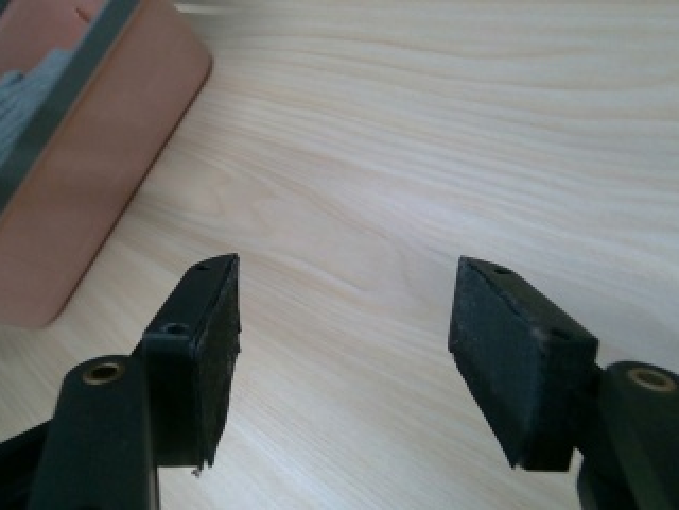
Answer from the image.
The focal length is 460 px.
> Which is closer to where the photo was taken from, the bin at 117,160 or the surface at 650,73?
The surface at 650,73.
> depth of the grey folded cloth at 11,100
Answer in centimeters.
31.4cm.
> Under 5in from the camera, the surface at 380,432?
No.
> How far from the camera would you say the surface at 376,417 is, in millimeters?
201mm.
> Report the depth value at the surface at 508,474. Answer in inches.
6.9in.
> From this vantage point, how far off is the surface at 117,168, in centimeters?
30.4cm.
